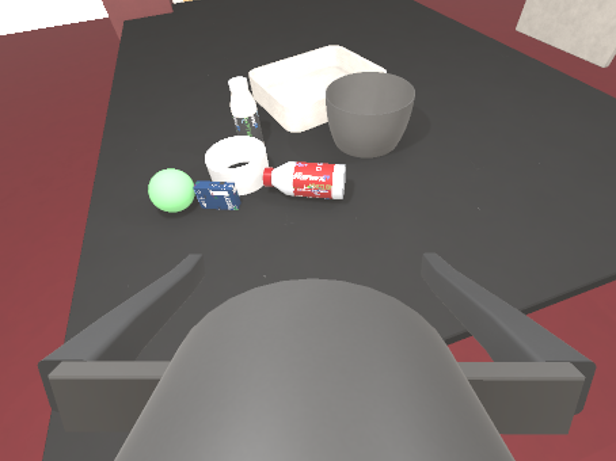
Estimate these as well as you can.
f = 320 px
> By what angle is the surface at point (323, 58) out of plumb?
0 deg
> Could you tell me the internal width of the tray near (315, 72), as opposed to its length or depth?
8 in
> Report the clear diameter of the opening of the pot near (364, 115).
6 in
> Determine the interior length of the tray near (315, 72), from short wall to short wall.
9 in
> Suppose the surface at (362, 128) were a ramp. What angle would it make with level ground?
86 deg
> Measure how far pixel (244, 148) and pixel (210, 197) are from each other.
5 in
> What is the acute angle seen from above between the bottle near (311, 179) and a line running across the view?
10 deg
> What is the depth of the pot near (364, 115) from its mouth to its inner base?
4 in
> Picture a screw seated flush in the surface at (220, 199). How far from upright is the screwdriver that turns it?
90 deg
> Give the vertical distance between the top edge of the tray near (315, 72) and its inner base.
2 in
